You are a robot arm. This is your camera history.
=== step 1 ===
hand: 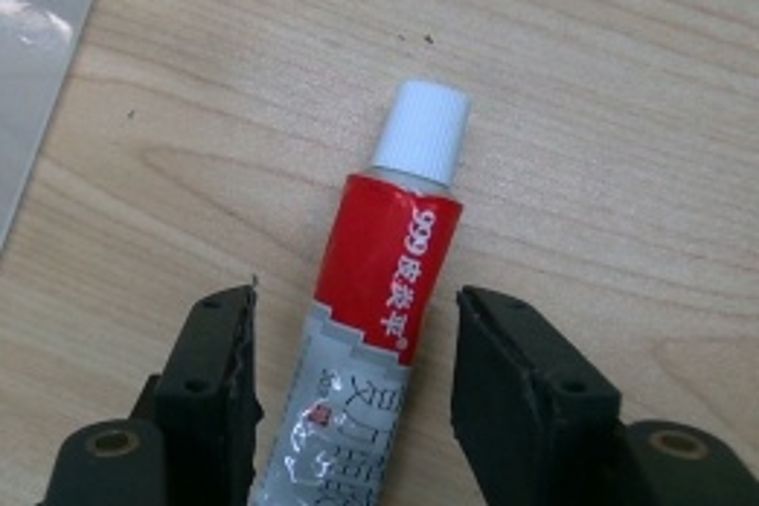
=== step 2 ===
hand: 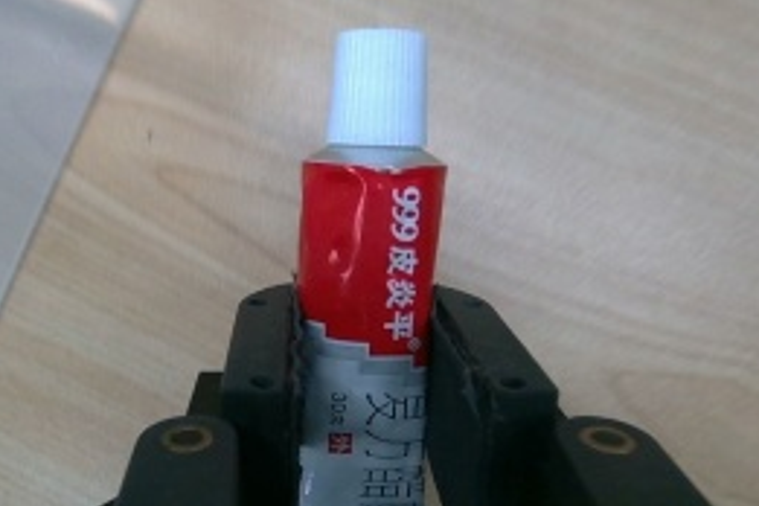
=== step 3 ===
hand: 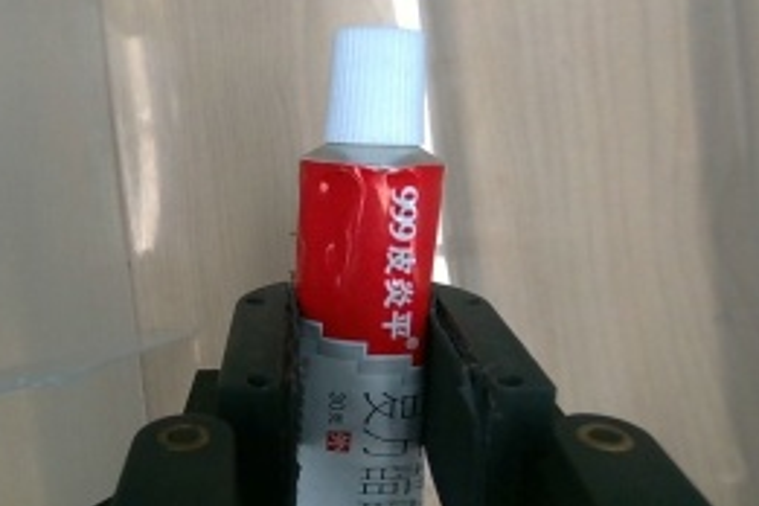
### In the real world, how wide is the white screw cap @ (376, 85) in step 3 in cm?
about 1.4 centimeters

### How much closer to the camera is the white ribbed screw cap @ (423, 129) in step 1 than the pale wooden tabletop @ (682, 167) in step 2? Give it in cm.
2.1 centimeters

